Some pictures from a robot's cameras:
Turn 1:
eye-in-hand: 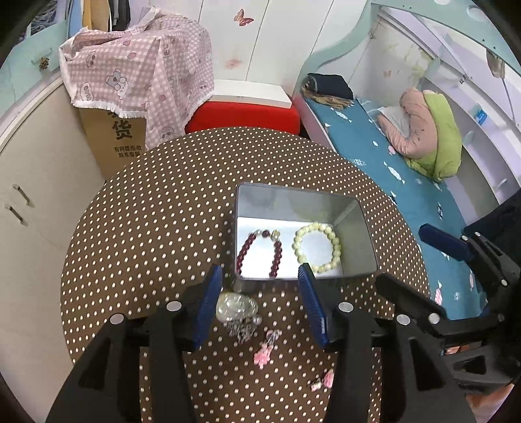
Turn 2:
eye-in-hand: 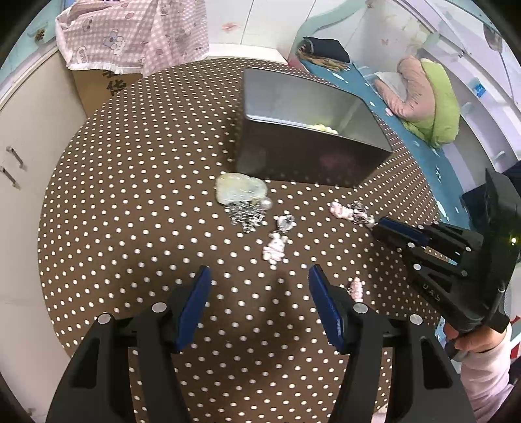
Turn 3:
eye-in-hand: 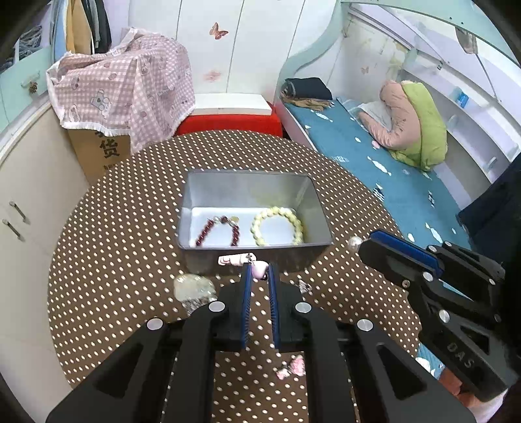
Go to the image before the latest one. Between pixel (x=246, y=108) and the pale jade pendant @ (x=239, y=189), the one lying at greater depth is the pale jade pendant @ (x=239, y=189).
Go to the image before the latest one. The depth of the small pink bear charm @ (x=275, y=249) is 158 mm.
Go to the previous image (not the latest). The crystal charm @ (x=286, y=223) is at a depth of 167 mm.
